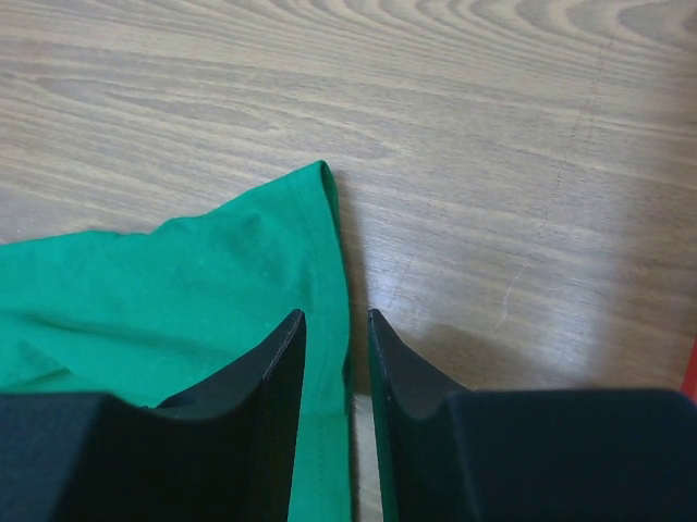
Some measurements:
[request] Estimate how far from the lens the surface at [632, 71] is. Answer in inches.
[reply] 6.8
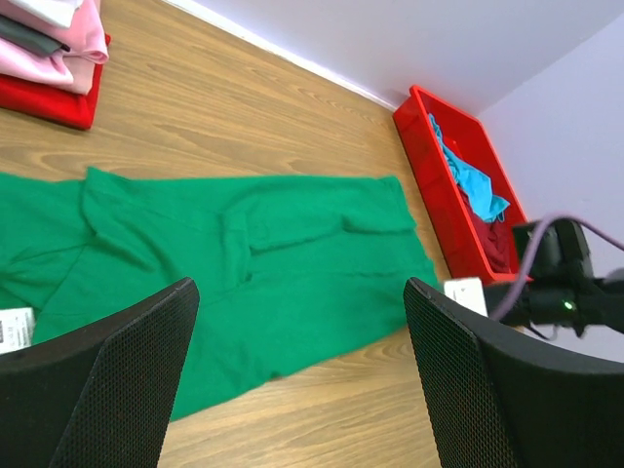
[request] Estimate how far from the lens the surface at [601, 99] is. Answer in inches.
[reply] 30.7
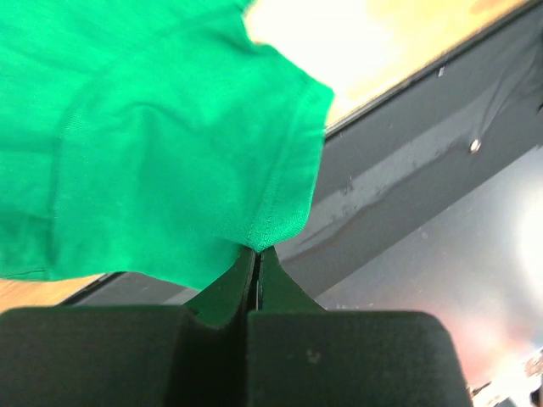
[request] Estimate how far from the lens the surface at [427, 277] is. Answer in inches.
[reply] 13.4
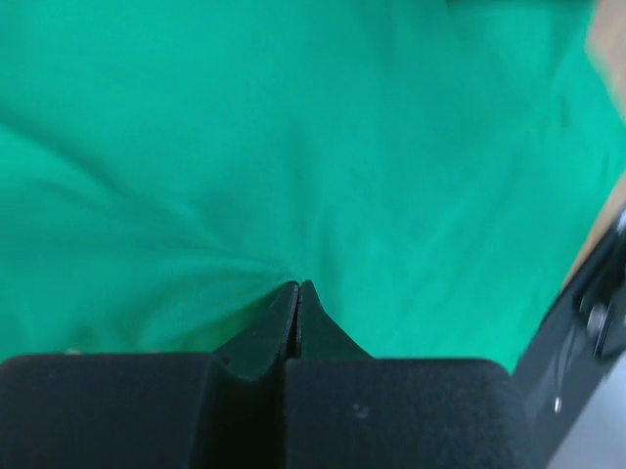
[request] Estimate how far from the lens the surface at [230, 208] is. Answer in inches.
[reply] 9.0
